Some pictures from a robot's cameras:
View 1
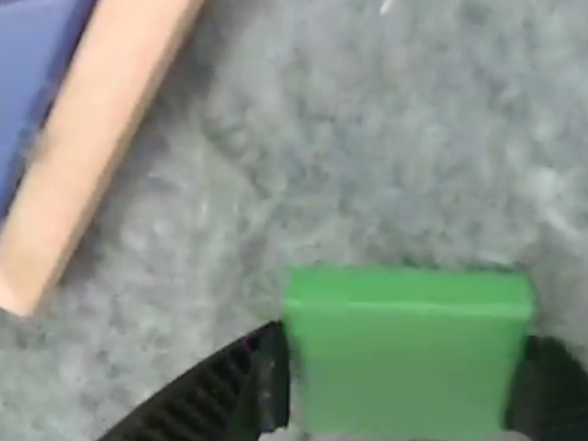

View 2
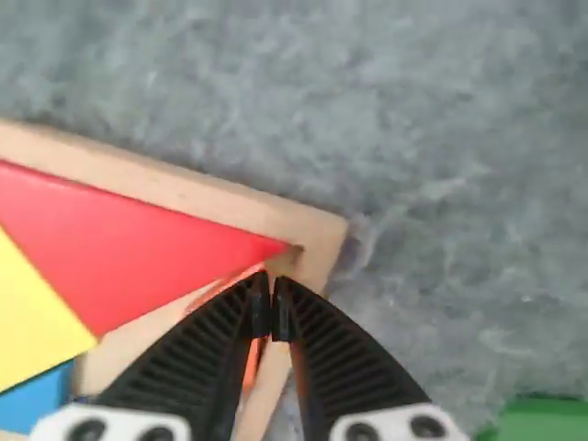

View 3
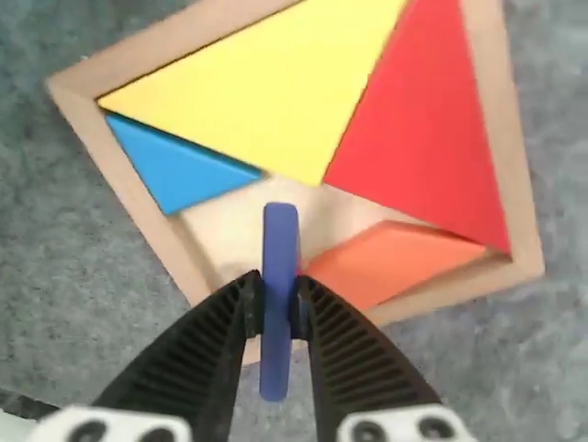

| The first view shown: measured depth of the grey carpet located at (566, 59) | 0.097 metres. |
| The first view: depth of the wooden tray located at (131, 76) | 0.103 metres. |
